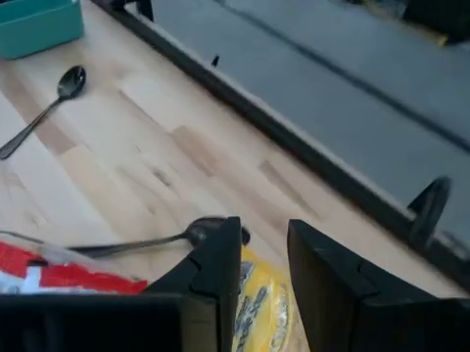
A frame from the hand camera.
What side-to-side motion aligns the claw with the black spoon located at (71, 83) in inches? Round it. Return JSON. Use signs: + is right.
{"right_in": -9}
To point the jaws dead-on at the red packet located at (13, 277), how much should they move horizontally and vertically in the gripper frame in inches? Round it. Return JSON. Positive means right and up.
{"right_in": -6, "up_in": -3}
Vertical offset of the black spoon located at (71, 83) w.r.t. gripper axis, tool frame. Measure in inches. Round it. Return JSON. Count up as positive.
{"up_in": 1}
